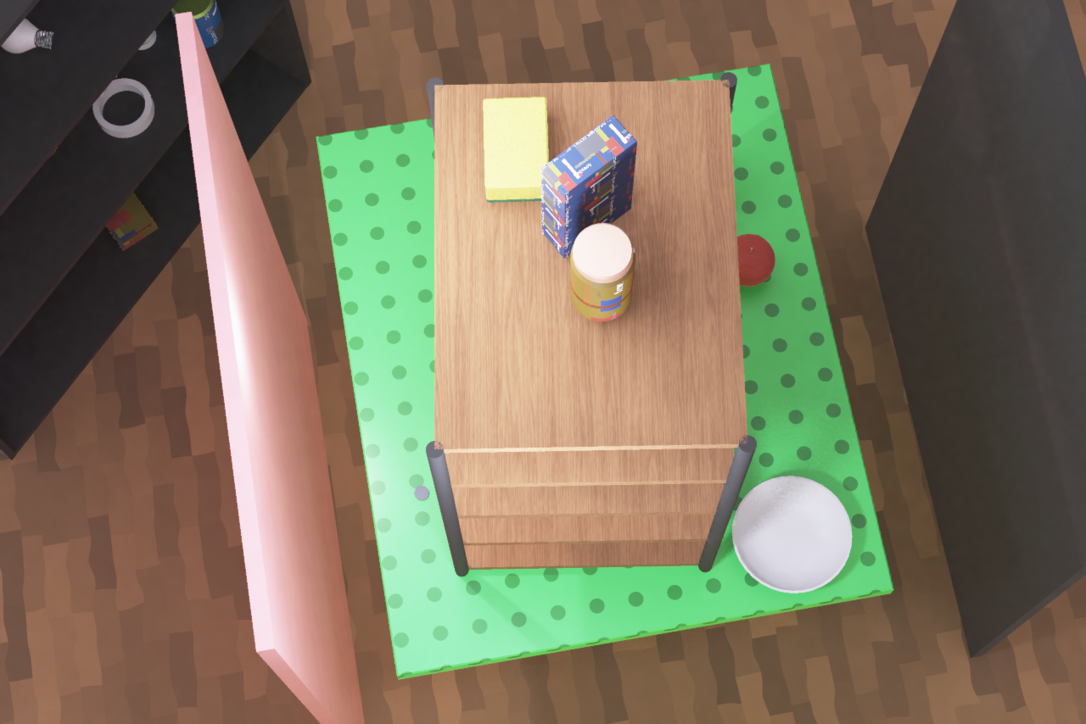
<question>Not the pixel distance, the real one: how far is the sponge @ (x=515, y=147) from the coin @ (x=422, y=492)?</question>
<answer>0.68 m</answer>
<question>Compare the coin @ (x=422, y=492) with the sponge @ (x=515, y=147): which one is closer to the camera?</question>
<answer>The sponge</answer>
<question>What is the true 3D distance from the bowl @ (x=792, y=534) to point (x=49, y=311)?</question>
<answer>1.54 m</answer>
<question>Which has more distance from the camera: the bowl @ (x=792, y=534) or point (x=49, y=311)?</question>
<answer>Point (x=49, y=311)</answer>
